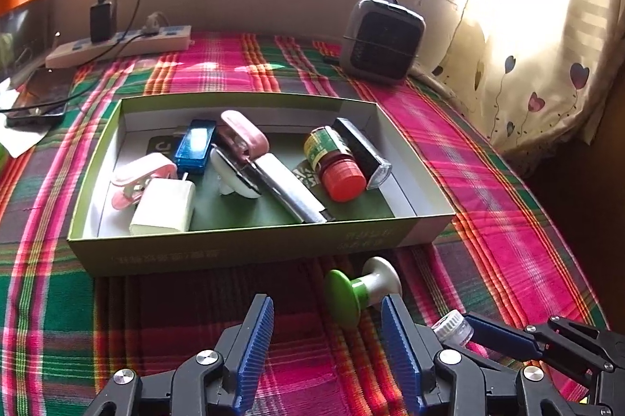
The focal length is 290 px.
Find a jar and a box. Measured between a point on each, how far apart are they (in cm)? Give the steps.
Jar: at (330, 157), depth ≈ 20.2 cm
Box: at (238, 230), depth ≈ 13.4 cm
Offset in the image plane ≈ 6.7 cm
Depth offset = 20.2 − 13.4 = 6.8 cm
Straight-line distance = √(offset in the image plane² + depth offset²) = √(6.7² + 6.8²) = 9.5 cm
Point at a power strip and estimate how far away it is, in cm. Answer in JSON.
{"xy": [170, 38], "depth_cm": 32.0}
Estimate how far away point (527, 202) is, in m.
0.33
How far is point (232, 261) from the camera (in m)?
0.15
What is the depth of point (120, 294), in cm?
12.8
